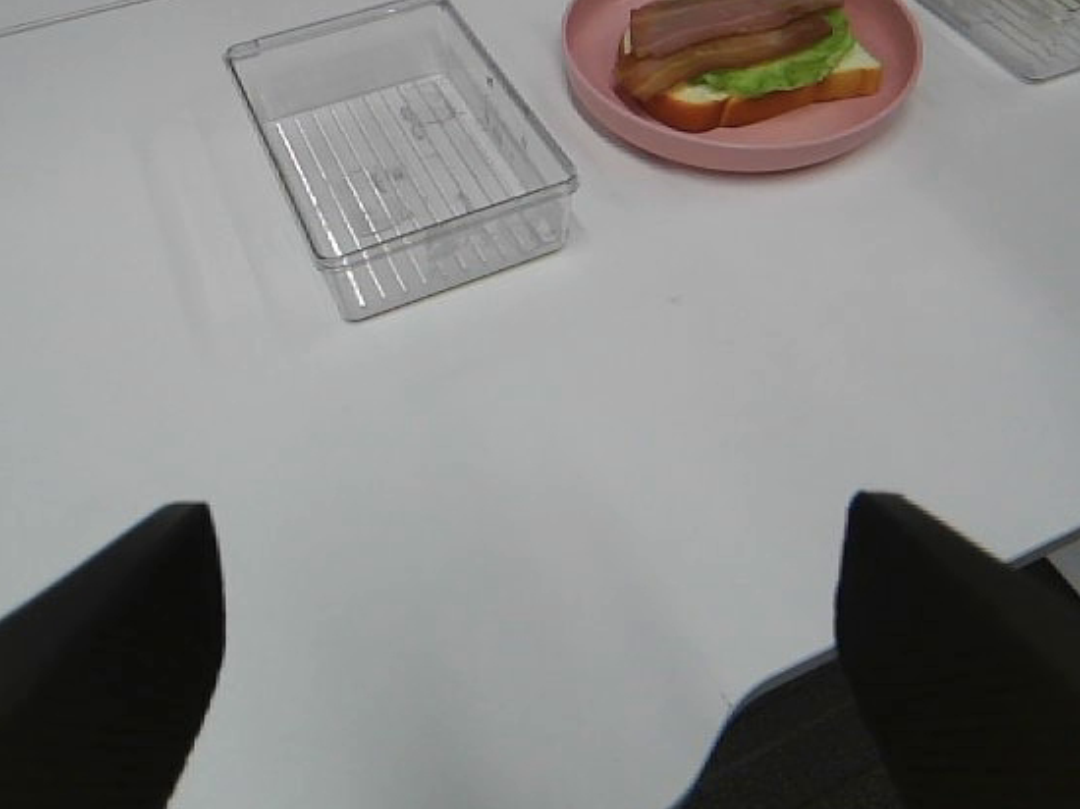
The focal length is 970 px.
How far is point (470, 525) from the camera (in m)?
0.401
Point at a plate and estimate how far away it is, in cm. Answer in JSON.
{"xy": [808, 136], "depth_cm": 54.7}
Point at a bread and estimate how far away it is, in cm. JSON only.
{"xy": [690, 107], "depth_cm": 54.6}
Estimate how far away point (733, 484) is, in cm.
41.0
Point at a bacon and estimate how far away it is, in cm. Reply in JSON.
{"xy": [672, 24], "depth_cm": 55.0}
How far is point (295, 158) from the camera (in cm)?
55.8
